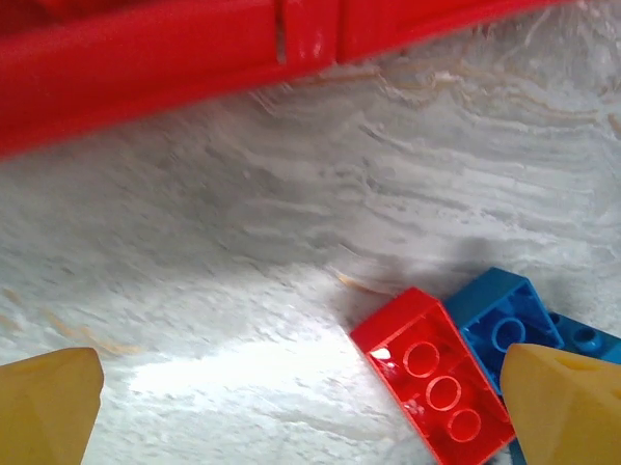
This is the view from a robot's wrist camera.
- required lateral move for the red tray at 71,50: left
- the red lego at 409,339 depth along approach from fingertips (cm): 4.0
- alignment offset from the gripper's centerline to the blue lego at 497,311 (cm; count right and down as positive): (7.3, 2.3)
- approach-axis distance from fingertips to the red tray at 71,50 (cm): 2.9
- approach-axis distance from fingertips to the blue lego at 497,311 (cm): 5.0
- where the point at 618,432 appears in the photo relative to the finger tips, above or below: below
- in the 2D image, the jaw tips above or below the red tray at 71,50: below
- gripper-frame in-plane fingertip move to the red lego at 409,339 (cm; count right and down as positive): (3.8, 2.7)
